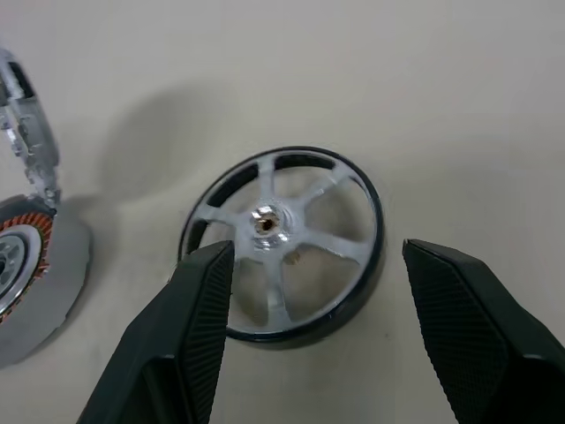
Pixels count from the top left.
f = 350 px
> How far does the point at (206, 259) sit from the spot located at (284, 241)? Use mm. Just the number.
57
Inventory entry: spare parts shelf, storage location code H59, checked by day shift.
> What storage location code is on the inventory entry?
The storage location code is H59.
> So how far away from us is the point at (311, 154) in this picture? Use mm. Just the number.
153
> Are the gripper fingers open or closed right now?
They're open, with a clear gap between them.
> closer one? the spot located at (284, 241) / the point at (442, 284)
point at (442, 284)
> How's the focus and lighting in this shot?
It's a bit soft and grainy, with dim lighting and a faint shadow on the surface.
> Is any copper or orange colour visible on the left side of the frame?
Yes, there's an orange-coloured ring on the round grey part at the left edge.
